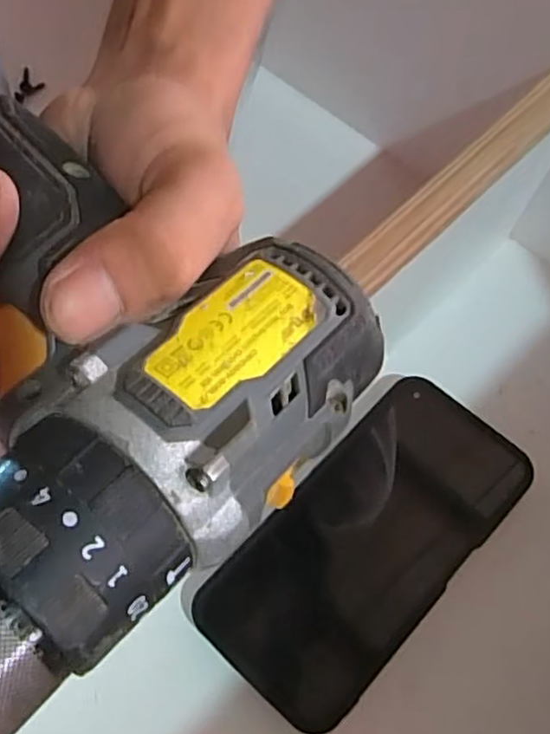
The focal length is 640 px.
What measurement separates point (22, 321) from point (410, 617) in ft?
0.691

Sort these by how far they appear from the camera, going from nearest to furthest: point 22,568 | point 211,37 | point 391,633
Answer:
point 22,568 < point 211,37 < point 391,633

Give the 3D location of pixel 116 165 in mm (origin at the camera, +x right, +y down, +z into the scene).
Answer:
(-45, -56, 183)

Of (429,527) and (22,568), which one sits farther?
(429,527)

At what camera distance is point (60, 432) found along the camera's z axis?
0.440ft

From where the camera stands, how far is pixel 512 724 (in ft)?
0.900

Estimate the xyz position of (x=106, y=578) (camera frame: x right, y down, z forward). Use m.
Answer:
(-0.033, 0.042, 0.122)

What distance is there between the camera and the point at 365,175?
0.430 meters

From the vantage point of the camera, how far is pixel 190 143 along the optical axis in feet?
0.574

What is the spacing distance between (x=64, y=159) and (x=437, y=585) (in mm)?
231

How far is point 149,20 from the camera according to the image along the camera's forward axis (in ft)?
0.730

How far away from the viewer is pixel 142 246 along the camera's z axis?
0.148m

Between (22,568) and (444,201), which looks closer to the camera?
(22,568)

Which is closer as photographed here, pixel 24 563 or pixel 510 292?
pixel 24 563

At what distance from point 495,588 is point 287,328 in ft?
0.692

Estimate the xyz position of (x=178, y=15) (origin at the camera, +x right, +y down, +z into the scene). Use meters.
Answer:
(-0.032, -0.114, 0.221)

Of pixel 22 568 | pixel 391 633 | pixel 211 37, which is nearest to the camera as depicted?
pixel 22 568

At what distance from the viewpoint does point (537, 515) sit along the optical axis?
323mm

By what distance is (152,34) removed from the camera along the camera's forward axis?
220mm

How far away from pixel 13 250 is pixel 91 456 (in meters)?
0.071

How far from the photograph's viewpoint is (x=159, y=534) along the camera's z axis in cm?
13.1

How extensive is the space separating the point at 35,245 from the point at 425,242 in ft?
0.518
